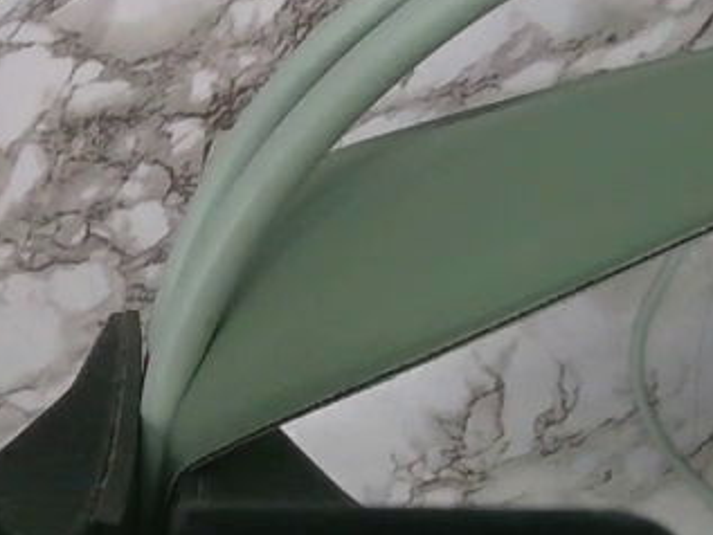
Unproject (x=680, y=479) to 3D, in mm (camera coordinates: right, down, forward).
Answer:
(117, 77, 346)

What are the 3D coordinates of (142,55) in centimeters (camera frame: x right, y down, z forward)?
(-10.1, -10.0, 40.2)

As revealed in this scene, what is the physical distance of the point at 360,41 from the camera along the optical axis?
9.8 cm

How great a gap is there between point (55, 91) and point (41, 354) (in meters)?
0.128

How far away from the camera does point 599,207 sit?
0.322 feet

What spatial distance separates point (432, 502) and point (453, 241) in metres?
0.283

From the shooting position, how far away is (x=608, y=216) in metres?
0.097

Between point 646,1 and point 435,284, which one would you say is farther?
point 646,1

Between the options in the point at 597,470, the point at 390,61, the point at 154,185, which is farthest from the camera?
the point at 154,185

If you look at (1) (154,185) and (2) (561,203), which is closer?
(2) (561,203)

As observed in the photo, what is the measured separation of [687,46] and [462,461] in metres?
0.182

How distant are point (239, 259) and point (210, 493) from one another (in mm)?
29

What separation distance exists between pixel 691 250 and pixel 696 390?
0.051 metres

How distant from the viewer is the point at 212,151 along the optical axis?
0.391 meters

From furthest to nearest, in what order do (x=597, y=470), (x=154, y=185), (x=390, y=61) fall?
(x=154, y=185)
(x=597, y=470)
(x=390, y=61)

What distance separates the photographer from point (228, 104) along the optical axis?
0.391 m

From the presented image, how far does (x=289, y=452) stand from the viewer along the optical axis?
0.092 metres

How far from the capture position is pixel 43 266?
1.340ft

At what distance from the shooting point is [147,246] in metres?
0.397

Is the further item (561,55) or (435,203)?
(561,55)

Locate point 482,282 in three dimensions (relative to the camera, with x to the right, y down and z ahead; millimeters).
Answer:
(13, 1, 95)

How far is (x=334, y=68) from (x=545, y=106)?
0.089 ft

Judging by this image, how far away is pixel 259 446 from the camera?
0.303 ft
